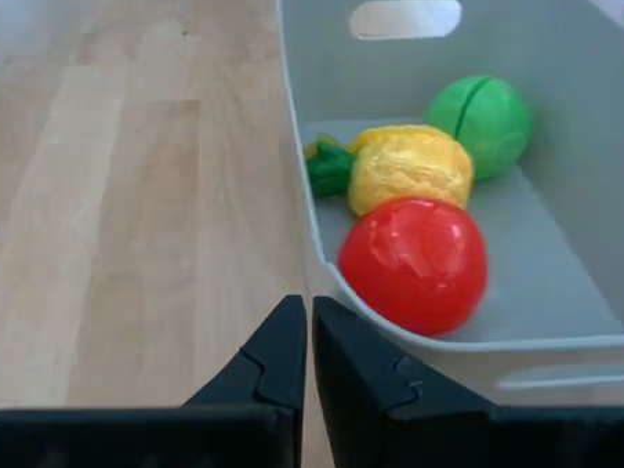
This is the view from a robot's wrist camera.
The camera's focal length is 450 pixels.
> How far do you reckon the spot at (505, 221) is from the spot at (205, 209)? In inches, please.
5.8
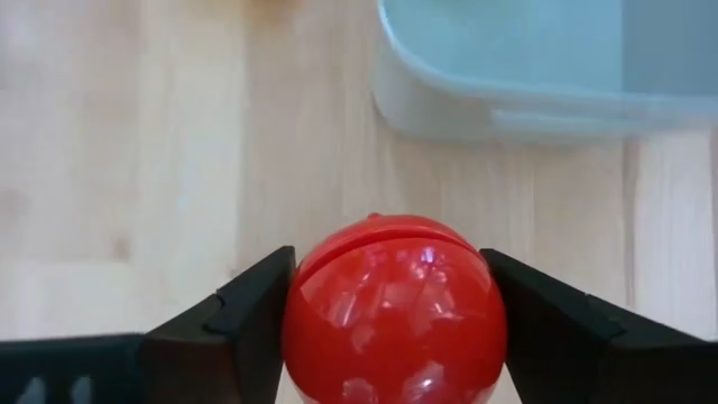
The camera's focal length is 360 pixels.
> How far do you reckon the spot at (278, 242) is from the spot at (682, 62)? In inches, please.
7.5
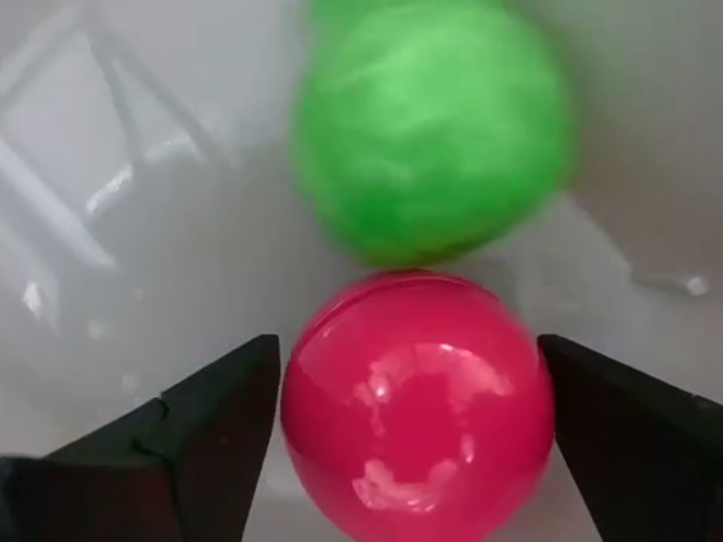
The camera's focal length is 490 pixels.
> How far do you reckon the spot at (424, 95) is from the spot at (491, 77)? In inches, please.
0.6
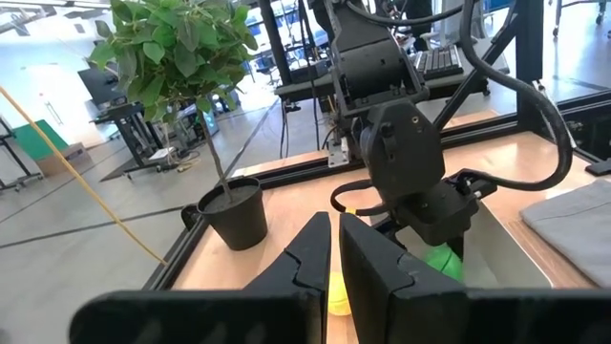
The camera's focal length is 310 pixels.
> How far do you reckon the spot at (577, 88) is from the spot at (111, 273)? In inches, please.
162.9
